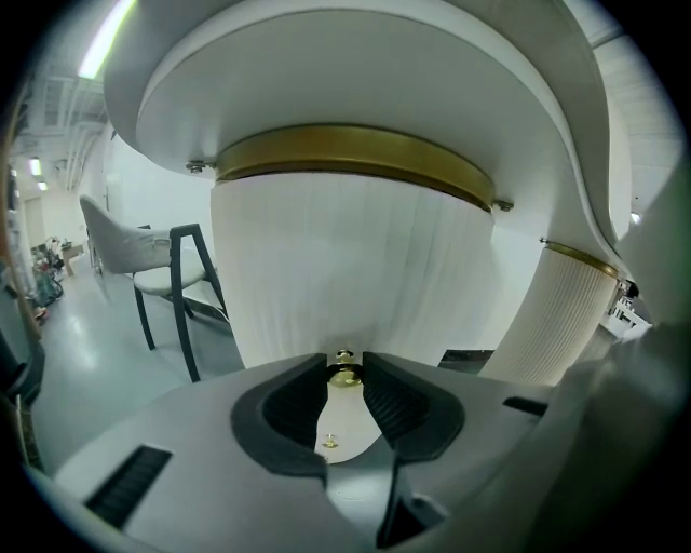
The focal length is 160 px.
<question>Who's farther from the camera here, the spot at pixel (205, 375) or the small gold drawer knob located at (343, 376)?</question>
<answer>spot at pixel (205, 375)</answer>
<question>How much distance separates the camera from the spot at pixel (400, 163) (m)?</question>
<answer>0.074</answer>
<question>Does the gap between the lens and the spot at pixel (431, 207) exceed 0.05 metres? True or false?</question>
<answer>true</answer>
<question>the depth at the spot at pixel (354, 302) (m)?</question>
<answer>0.103</answer>
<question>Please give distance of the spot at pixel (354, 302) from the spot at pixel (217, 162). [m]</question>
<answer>0.176</answer>
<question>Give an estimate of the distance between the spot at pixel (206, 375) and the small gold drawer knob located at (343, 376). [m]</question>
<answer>0.912</answer>
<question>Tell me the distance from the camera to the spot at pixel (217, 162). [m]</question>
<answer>0.113</answer>
